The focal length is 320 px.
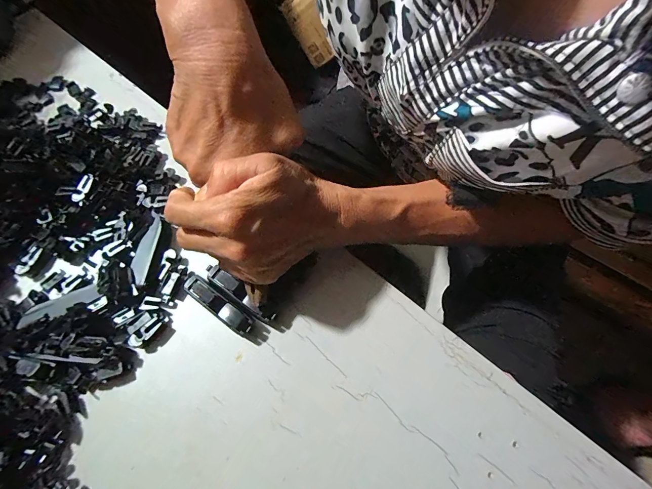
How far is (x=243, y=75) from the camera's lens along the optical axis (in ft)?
0.617

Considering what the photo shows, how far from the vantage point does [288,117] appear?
21.0 centimetres

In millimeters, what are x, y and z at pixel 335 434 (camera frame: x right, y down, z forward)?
(7, 134, 227)

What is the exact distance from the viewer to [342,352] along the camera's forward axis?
24.9 centimetres

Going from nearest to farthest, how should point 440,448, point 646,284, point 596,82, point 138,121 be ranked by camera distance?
point 596,82
point 440,448
point 138,121
point 646,284

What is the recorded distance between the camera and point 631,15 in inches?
4.82

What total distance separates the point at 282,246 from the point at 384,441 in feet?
0.503

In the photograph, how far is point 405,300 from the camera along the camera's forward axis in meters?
0.263

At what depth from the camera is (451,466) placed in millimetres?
215

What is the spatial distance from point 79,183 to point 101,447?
0.220m

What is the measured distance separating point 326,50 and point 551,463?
2.232 feet

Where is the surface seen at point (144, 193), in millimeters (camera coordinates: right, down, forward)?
(-170, -48, 301)

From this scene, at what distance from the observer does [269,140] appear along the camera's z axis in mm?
209

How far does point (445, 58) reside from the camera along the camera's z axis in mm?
179

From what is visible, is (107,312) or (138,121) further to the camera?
(138,121)

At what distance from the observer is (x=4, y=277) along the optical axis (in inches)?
10.74

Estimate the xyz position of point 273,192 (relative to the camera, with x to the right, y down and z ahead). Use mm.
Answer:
(-31, -31, 193)

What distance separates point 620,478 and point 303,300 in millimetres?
243

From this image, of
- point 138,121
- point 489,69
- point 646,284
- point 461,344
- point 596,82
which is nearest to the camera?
point 596,82

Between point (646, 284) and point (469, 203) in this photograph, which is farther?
point (646, 284)

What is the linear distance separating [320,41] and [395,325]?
1.890ft

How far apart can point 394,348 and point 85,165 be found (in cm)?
32.4
